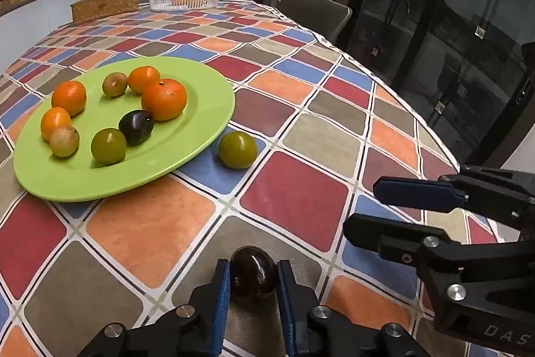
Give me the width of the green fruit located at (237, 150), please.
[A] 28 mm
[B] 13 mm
[A]
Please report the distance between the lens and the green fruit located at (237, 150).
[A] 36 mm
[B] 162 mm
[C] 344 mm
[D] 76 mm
[B]
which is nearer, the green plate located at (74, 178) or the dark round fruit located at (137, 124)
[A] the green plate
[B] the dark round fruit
[A]
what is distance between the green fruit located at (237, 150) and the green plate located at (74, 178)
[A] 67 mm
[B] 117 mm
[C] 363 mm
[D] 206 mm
[B]
